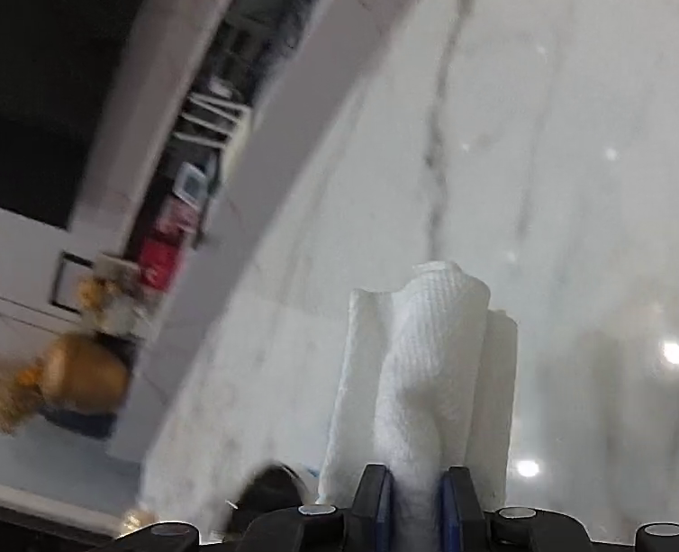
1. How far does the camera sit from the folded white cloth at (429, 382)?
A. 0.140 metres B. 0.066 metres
A
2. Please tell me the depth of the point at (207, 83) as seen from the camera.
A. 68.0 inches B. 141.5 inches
A
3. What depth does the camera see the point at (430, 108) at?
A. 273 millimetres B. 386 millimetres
B
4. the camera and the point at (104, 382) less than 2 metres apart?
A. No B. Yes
A
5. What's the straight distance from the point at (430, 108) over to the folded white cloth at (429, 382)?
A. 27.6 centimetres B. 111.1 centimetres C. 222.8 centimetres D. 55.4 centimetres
A
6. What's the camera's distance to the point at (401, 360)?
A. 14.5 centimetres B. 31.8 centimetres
A
